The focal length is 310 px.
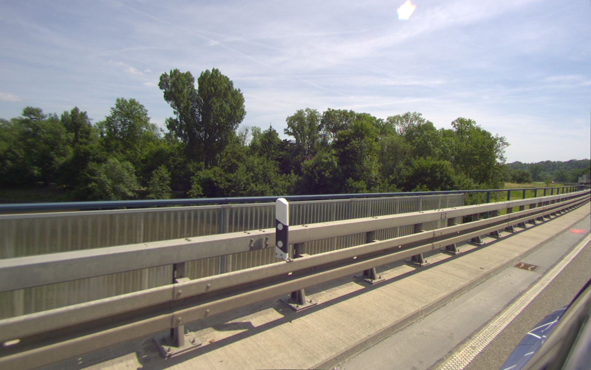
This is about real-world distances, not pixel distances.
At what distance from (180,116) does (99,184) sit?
23.8 meters

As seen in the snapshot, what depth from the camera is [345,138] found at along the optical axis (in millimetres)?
62690

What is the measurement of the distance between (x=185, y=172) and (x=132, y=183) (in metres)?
12.1

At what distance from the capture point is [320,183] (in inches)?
2402

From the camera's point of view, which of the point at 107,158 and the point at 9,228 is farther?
the point at 107,158

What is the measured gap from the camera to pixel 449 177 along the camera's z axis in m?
54.6

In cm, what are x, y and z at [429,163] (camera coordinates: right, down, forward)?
(2483, -307, 5512)

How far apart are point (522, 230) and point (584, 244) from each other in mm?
1278

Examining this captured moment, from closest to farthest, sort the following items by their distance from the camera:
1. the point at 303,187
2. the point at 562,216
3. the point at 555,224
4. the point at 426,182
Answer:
the point at 555,224 → the point at 562,216 → the point at 426,182 → the point at 303,187

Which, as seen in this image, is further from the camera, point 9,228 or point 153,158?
point 153,158

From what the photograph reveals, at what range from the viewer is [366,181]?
60807 mm

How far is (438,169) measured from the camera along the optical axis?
54.5m

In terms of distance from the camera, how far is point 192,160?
75268 mm

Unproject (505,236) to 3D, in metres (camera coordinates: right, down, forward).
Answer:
(5.23, 1.31, 7.48)

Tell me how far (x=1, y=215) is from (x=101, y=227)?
27.7 inches

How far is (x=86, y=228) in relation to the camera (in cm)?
283

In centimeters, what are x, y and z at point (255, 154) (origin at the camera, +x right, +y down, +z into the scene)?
(-835, -606, 7066)

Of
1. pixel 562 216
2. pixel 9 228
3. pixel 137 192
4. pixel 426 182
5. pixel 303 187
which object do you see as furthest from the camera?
pixel 137 192

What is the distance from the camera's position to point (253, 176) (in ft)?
218

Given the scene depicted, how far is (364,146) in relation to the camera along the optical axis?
64.5m

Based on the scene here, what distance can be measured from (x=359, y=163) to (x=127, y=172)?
5251 cm

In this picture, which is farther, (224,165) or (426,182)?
(224,165)

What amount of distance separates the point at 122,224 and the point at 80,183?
88.5m
